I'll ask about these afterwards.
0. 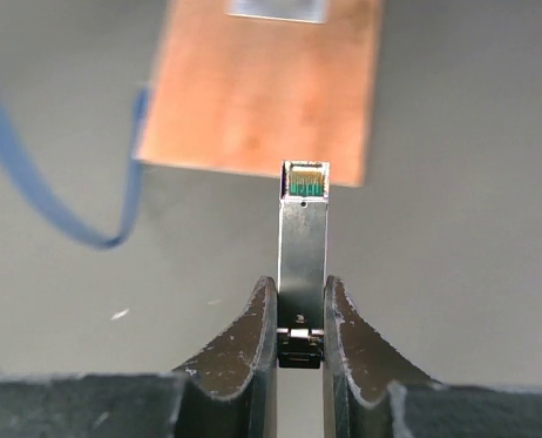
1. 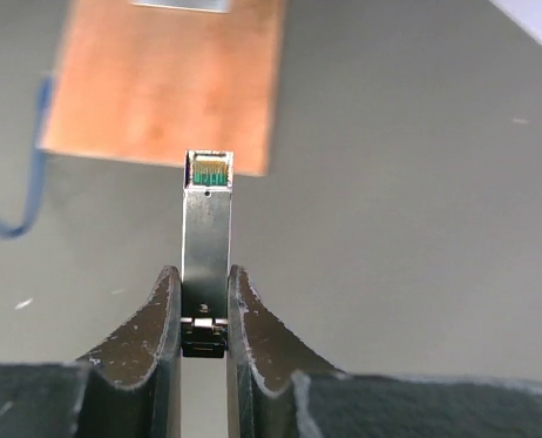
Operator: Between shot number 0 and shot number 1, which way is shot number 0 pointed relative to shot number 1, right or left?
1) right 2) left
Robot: 2)
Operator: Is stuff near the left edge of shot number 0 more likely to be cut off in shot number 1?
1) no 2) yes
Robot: 2)
